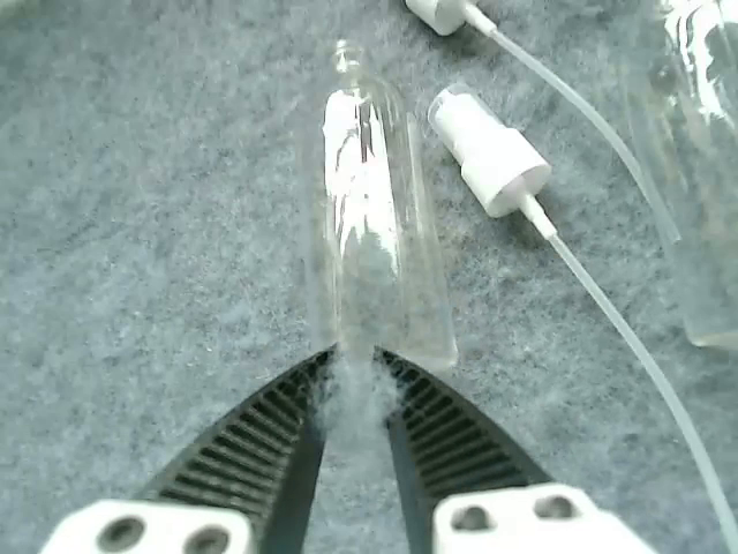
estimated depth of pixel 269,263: 19.8 cm
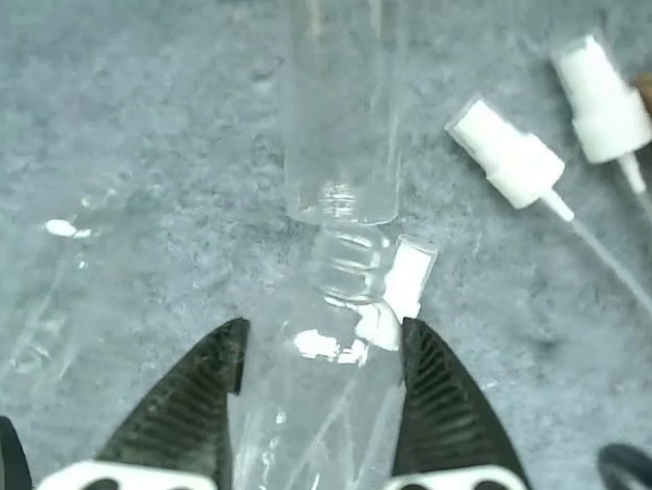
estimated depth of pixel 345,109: 18.5 cm
